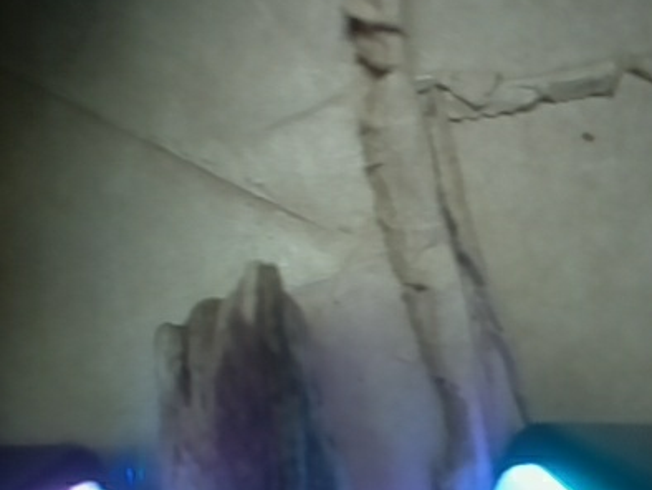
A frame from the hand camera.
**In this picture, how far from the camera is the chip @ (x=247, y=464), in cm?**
6.2

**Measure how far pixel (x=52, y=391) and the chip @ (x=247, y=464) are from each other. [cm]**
2.9

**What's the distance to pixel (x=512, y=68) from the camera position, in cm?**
7.2

